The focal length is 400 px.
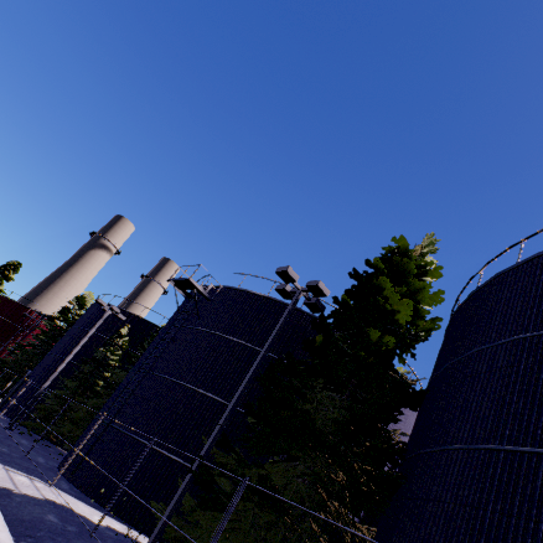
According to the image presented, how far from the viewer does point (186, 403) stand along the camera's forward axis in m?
19.1

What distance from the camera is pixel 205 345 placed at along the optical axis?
21.1 meters

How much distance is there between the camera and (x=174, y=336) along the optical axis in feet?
73.3

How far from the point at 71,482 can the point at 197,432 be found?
21.0ft

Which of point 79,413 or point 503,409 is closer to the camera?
point 503,409

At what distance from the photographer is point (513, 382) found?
8775mm

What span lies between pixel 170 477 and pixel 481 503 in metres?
13.6

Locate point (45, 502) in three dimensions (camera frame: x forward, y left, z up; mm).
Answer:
(13029, 7204, -7541)

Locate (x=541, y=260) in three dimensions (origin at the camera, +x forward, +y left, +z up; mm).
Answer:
(10804, -7899, 281)

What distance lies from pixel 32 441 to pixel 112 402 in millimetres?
9150

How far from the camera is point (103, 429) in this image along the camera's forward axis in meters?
19.5

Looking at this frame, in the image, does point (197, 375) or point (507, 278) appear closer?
point (507, 278)

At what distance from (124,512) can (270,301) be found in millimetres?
11707

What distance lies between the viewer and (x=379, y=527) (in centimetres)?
1132

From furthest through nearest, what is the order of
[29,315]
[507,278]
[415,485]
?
[29,315] → [507,278] → [415,485]

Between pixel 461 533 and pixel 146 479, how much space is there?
1397 centimetres

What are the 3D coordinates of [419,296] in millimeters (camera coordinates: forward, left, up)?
(15543, -6098, -1101)

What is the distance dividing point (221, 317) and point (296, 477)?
1103 cm

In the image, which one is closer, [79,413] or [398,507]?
[398,507]

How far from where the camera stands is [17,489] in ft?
44.7

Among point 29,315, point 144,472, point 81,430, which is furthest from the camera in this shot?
point 29,315

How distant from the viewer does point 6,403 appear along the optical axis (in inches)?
1444

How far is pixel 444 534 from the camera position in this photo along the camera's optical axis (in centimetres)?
776
